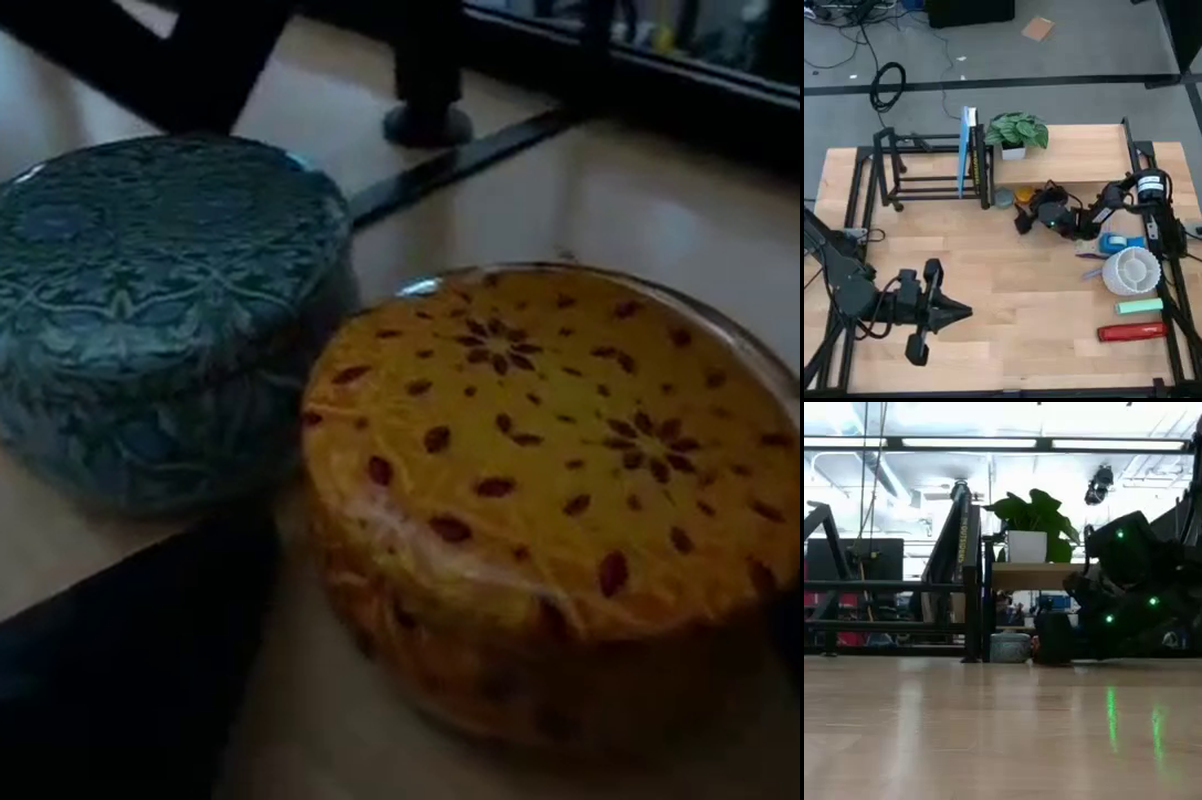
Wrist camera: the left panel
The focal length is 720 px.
Q: What do the fingertips have to move, sideways, up/down and forward/back, to reach the orange tin @ (x=566, y=489)? Use a full sentence.
A: The arm brings its fingertips to the orange tin @ (x=566, y=489) by translating the gripper 0.2 centimetres right, 1.9 centimetres up and 2.6 centimetres back.
Q: The teal tin @ (x=134, y=313) sits on which side of the fingers, left or right? Use a full sentence.
A: Relative to the end effector, the teal tin @ (x=134, y=313) falls on the left.
